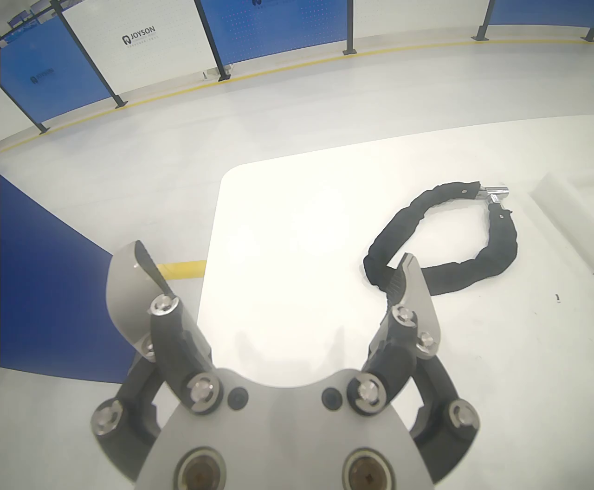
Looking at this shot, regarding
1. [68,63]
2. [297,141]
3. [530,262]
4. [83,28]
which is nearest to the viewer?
[530,262]

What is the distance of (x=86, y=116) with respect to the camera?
2847 millimetres

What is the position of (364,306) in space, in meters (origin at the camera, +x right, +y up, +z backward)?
(0.100, -0.081, -0.293)

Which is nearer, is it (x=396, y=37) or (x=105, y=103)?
(x=396, y=37)

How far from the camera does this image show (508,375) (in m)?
0.220

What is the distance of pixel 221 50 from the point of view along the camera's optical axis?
2.356 meters

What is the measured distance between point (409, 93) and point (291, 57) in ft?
4.833

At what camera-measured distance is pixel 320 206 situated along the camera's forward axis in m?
0.403

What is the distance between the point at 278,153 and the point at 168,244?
0.966m

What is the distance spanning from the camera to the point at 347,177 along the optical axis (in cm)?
43.2

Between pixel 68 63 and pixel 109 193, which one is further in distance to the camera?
pixel 68 63

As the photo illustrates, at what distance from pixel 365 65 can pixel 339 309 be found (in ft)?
9.165

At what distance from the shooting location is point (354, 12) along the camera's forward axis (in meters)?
2.084

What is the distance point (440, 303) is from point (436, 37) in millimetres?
3400

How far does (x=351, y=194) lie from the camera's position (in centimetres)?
40.5

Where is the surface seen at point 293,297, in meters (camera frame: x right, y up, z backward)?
(0.008, -0.074, -0.317)

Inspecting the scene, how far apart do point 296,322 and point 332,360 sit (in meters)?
0.064

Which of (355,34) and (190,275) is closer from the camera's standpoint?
(190,275)

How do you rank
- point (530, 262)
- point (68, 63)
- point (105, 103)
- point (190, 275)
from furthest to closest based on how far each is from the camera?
point (105, 103), point (68, 63), point (190, 275), point (530, 262)

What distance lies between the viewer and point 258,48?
2.351m

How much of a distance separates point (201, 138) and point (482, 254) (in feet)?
7.041

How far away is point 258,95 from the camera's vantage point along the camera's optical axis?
86.20 inches

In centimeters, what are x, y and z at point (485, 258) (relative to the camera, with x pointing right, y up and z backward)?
(26.0, -1.7, -28.2)
